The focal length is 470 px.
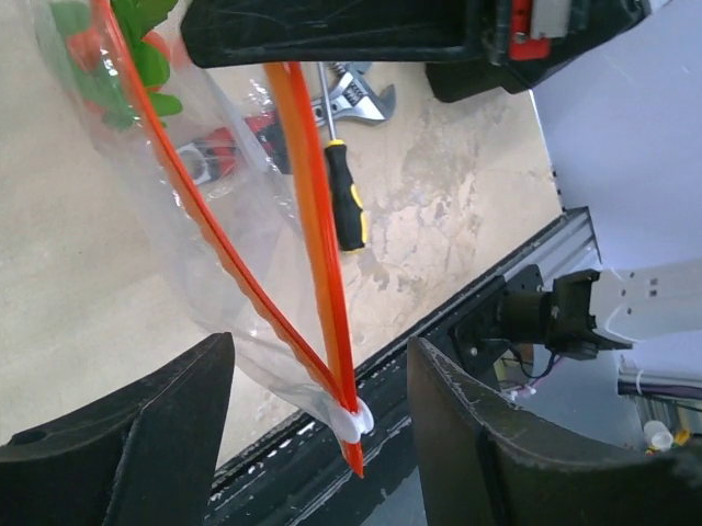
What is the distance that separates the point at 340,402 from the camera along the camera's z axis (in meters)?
0.168

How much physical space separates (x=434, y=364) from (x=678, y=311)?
0.374 metres

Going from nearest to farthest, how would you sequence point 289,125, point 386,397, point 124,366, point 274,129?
point 289,125 → point 124,366 → point 274,129 → point 386,397

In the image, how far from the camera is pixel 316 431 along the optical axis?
0.409 meters

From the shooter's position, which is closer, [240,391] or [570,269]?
[240,391]

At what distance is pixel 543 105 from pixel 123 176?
65.3 centimetres

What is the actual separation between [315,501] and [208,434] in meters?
0.328

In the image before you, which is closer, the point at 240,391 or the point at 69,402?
the point at 69,402

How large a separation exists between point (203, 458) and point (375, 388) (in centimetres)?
35.7

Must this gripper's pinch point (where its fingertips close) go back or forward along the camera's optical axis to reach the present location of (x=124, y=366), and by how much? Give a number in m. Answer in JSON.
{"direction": "forward", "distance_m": 0.170}

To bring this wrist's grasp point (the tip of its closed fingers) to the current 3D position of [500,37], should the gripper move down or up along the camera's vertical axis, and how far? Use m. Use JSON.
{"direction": "up", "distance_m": 0.073}

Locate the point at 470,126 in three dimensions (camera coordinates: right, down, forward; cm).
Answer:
(14.7, -17.0, 59.1)

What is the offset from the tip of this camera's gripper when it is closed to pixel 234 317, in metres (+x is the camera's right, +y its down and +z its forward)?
(-0.082, 0.018, 0.223)

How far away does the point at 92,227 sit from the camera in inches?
12.27

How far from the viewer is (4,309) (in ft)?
0.910

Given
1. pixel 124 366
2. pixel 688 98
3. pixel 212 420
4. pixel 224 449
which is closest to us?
pixel 212 420

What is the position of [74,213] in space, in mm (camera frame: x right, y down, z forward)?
(-182, -33, 305)

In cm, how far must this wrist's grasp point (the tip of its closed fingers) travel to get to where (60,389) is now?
23.3

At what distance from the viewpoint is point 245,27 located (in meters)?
0.124

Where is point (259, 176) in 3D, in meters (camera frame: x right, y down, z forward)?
(-0.076, -0.071, 0.389)

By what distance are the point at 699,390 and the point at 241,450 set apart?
712 millimetres

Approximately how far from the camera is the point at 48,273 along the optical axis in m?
0.294

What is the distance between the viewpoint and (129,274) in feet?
1.066

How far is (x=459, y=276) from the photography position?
1.824ft

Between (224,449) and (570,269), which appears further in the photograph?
(570,269)

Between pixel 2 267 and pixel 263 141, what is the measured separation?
20.3 cm

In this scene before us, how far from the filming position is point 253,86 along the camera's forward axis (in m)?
0.396
